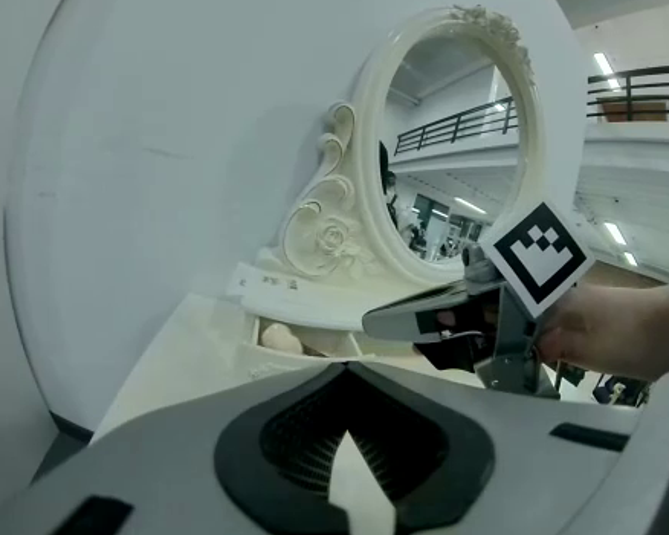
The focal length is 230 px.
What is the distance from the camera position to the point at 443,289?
207mm

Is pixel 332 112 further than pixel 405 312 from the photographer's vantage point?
Yes

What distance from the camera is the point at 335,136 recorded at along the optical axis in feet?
1.170

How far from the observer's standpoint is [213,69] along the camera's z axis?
11.76 inches

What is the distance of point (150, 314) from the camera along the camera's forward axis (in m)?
0.408

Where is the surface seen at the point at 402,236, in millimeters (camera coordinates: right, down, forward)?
(146, -67, 480)

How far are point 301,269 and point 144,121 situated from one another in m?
0.404

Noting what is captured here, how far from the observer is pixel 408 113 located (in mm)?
405

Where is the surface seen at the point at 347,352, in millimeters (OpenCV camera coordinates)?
(18, 123, 325)

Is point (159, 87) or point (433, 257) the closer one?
point (159, 87)

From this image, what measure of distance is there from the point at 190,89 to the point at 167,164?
0.140 meters

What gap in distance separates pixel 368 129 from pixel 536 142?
0.509 metres

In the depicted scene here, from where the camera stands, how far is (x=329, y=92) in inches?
13.82

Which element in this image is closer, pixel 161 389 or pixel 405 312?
pixel 405 312

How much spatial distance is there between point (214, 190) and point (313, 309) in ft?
0.888

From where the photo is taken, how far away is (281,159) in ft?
1.235

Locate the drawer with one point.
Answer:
(309, 353)

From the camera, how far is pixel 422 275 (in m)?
0.491
